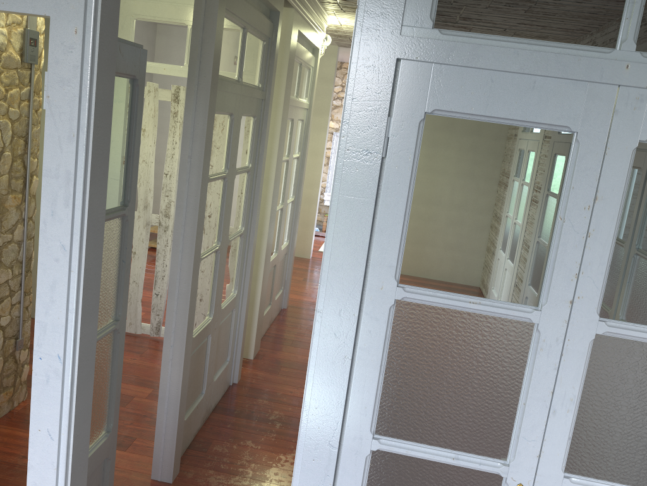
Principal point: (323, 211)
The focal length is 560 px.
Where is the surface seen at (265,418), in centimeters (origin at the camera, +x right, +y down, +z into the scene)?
(-39, 138, 375)

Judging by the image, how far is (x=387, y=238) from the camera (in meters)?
1.43

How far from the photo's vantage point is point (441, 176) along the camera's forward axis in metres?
1.41

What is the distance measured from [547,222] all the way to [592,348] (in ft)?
1.13

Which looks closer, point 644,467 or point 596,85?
point 596,85

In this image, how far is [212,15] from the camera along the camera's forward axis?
2600 mm

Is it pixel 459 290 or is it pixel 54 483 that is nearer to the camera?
pixel 459 290

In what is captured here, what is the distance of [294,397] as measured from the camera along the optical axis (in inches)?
161

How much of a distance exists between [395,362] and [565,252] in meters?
0.52

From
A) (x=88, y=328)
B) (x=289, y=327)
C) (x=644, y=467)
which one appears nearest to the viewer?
(x=644, y=467)

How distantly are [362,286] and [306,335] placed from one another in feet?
12.9

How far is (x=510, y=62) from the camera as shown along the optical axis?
4.33 ft

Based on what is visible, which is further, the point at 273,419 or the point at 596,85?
the point at 273,419

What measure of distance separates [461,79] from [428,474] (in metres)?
1.05

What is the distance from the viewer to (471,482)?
1514 mm

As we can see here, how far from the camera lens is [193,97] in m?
2.67

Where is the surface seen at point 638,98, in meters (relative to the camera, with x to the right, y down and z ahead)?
(0.73, -0.26, 1.30)

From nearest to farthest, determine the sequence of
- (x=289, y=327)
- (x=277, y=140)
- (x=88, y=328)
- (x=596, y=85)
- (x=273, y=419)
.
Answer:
(x=596, y=85)
(x=88, y=328)
(x=273, y=419)
(x=277, y=140)
(x=289, y=327)

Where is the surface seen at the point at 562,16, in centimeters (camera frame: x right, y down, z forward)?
(56, -46, 131)

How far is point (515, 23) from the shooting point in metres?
1.33

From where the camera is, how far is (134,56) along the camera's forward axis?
1.89 m

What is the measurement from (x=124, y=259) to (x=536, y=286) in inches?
56.0

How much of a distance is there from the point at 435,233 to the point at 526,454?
0.63m
